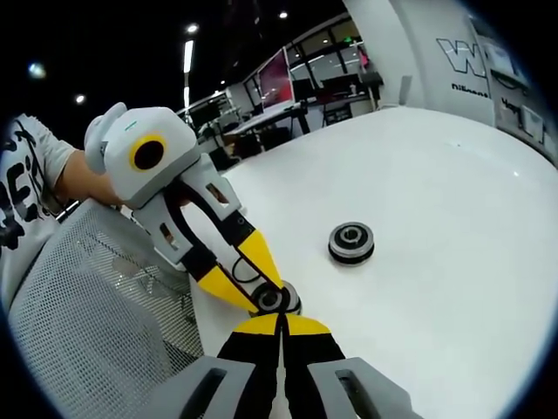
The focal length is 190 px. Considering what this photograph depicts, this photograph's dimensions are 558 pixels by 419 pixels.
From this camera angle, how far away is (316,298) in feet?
0.47

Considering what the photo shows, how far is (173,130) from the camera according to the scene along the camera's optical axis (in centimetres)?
10.1

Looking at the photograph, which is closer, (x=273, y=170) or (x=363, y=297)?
(x=363, y=297)

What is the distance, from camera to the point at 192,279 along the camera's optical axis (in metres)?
0.21

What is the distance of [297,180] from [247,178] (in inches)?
5.88

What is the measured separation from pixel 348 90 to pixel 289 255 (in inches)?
110.73

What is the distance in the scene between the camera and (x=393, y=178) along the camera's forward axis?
0.24 meters

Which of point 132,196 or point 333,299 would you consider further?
point 333,299

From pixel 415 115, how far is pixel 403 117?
8.8 centimetres

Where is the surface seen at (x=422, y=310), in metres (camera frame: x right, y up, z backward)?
(0.107, -0.067, -0.098)

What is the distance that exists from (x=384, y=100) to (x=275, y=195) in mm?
2512

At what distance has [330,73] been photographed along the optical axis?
2.87 meters

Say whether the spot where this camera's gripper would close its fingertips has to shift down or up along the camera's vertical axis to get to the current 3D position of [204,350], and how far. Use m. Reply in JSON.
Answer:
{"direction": "down", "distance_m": 0.056}

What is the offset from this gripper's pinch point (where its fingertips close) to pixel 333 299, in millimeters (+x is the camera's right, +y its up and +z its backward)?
(39, -2, -12)

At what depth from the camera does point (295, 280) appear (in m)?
0.17

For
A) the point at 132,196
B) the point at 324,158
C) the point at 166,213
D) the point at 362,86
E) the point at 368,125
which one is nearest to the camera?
the point at 132,196

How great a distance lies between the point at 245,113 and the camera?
4.67 m

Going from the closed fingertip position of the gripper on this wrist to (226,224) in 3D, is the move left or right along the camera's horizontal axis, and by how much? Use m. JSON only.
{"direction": "left", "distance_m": 0.045}

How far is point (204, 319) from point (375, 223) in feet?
0.68

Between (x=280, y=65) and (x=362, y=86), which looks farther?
(x=362, y=86)

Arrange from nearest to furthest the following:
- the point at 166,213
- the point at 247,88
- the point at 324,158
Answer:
the point at 166,213 → the point at 324,158 → the point at 247,88

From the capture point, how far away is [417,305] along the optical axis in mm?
103

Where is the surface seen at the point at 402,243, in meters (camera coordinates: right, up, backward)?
(0.119, -0.021, -0.152)

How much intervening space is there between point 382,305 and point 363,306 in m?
0.02

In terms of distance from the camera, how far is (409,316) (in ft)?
0.33

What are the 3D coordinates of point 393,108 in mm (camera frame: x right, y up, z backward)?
(602, 606, -715)

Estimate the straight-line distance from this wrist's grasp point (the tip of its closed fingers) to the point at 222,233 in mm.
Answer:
73
